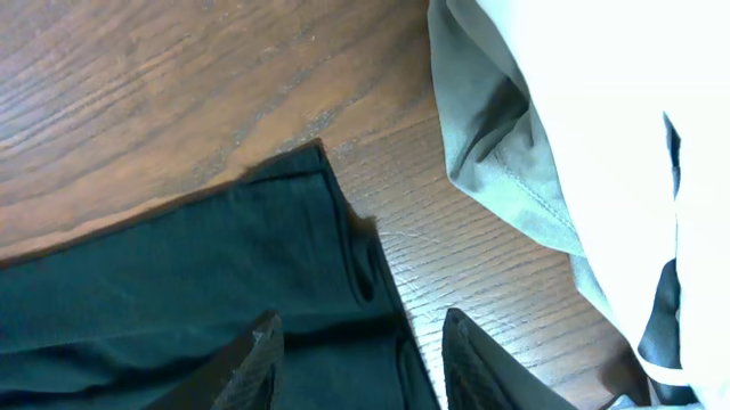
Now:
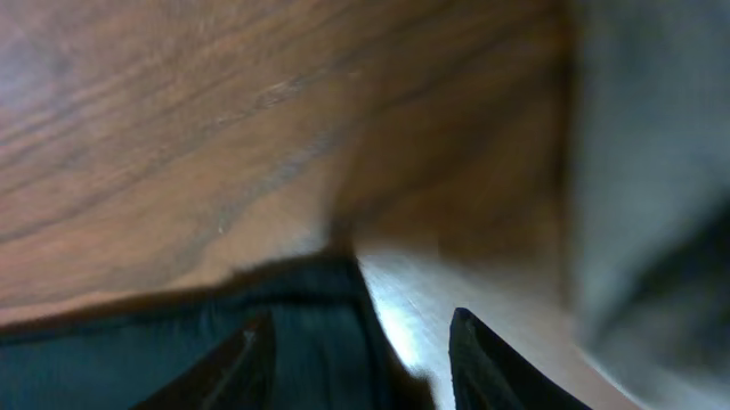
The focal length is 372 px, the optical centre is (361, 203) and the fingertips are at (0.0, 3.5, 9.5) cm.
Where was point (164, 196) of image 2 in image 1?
[200, 125]
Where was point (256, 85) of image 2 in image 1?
[255, 50]
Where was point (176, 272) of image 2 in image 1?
[208, 176]
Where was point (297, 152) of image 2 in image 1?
[282, 87]
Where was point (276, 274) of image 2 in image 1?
[274, 164]
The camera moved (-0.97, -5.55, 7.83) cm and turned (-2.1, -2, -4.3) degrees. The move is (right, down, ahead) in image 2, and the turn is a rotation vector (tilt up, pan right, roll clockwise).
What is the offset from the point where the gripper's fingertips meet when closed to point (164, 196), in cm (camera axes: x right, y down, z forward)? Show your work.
Same point in image 1: (200, 125)
Lens distortion: small
Corrected for the turn = (200, 125) rotated by (2.1, 2, 4.3) degrees = (221, 101)
Parallax in y = 101 − 196 = -95 px
Pixels from centre = 101 − 203 = -102 px
Depth = (focal length × move down − pixels from centre × move ahead) ÷ parallax = (372 × (-5.55) − (-102) × 7.83) ÷ (-95) = (-2064.6 − (-798.66)) ÷ (-95) = -1265.94 ÷ (-95) = 13.3 cm
Right of the camera = (x − centre x) × depth ÷ focal length = (164 − 361) × 13.3 ÷ 372 = -7.0 cm
Down from the camera = (y − centre y) × depth ÷ focal length = (196 − 203) × 13.3 ÷ 372 = -0.3 cm
Offset = (right, down, depth) − fingertips = (-7.0, -0.3, 13.3) − (0.0, 3.5, 9.5) = (-7.0, -3.8, 3.8) cm
Between the fingers? no
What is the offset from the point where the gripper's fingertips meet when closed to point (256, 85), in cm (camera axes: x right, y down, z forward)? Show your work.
Same point in image 1: (255, 50)
Lens distortion: small
Corrected for the turn = (255, 50) rotated by (2.1, 2, 4.3) degrees = (280, 28)
Parallax in y = 28 − 85 = -57 px
Pixels from centre = 28 − 203 = -175 px
Depth = (focal length × move down − pixels from centre × move ahead) ÷ parallax = (372 × (-5.55) − (-175) × 7.83) ÷ (-57) = (-2064.6 − (-1370.25)) ÷ (-57) = -694.35 ÷ (-57) = 12.2 cm
Right of the camera = (x − centre x) × depth ÷ focal length = (256 − 361) × 12.2 ÷ 372 = -3.4 cm
Down from the camera = (y − centre y) × depth ÷ focal length = (85 − 203) × 12.2 ÷ 372 = -3.9 cm
Offset = (right, down, depth) − fingertips = (-3.4, -3.9, 12.2) − (0.0, 3.5, 9.5) = (-3.4, -7.4, 2.7) cm
Between the fingers? no
